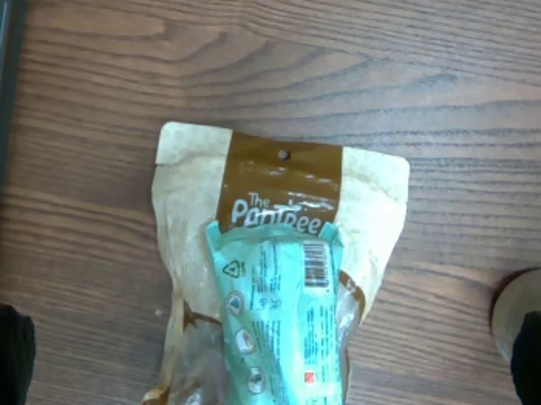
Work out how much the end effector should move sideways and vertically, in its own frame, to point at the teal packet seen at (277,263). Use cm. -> Move the gripper 0.6 cm right and 9.5 cm down.
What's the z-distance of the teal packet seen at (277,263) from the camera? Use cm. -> Close to 26.6 cm.
